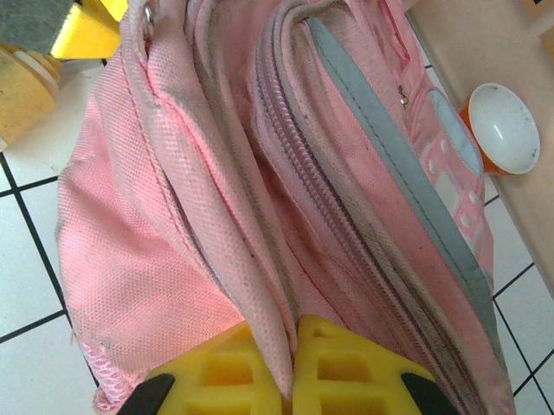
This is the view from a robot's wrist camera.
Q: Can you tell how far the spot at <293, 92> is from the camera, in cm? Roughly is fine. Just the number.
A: 10
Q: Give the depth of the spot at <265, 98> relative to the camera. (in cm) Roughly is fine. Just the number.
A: 10
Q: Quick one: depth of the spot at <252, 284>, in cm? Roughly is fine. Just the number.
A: 7
